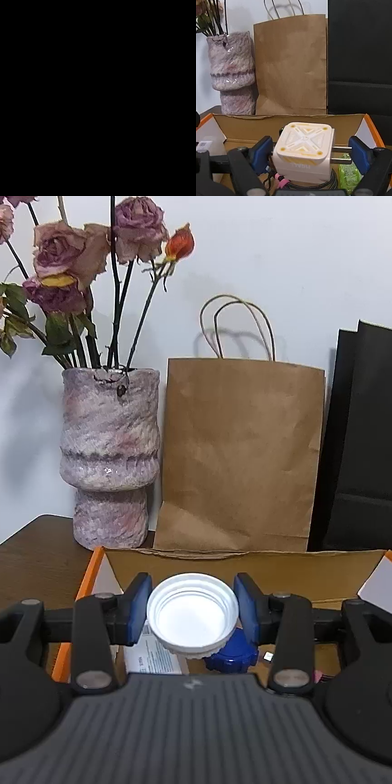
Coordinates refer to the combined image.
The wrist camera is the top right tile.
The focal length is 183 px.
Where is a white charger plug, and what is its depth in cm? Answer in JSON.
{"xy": [304, 148], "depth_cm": 11.8}
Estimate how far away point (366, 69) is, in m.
0.329
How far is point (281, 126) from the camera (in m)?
0.361
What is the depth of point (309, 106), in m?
0.426
